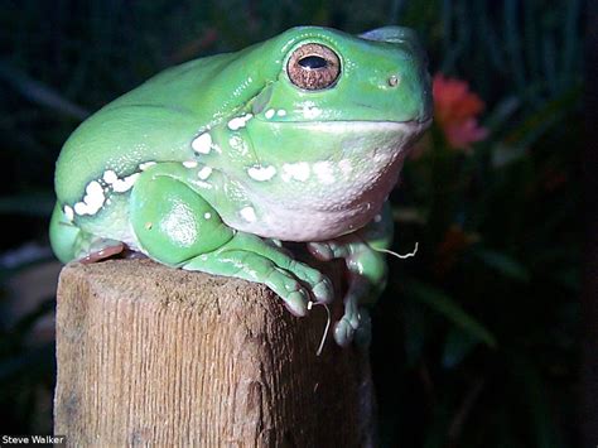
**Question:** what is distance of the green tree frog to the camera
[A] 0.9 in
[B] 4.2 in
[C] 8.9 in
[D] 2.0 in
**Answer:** [C]

